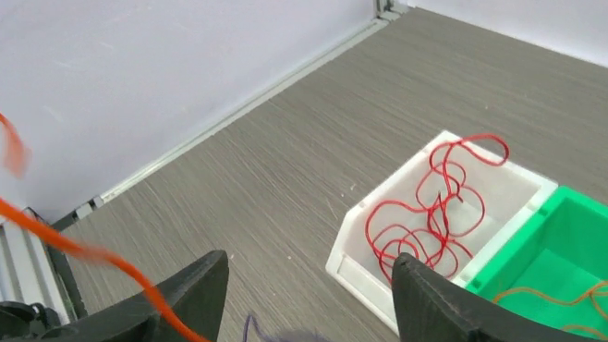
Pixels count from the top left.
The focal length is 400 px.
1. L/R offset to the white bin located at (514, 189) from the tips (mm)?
right by 184
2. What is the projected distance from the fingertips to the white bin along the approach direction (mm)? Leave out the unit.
165
